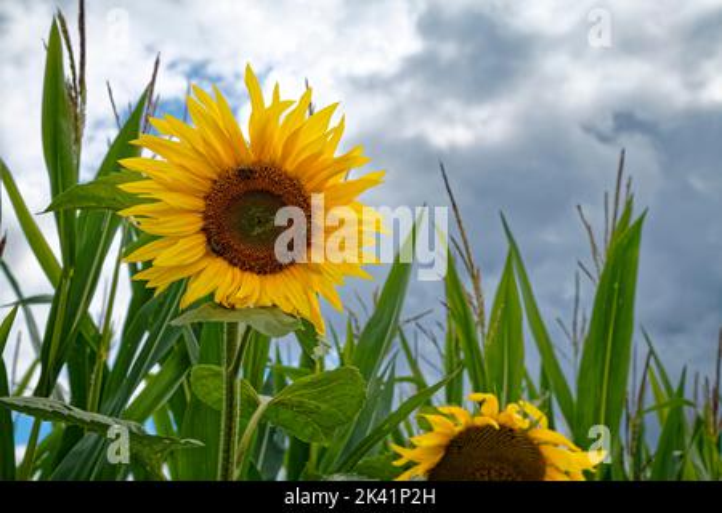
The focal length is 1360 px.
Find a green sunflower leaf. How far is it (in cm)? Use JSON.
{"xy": [243, 316], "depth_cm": 99.6}
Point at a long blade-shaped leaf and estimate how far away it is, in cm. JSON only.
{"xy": [541, 334], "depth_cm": 182.5}
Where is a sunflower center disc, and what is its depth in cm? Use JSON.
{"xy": [490, 457], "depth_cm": 122.1}
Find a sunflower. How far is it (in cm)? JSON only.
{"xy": [246, 197], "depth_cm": 111.4}
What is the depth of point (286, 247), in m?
1.112
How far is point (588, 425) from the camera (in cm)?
167.1
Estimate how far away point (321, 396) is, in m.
1.061
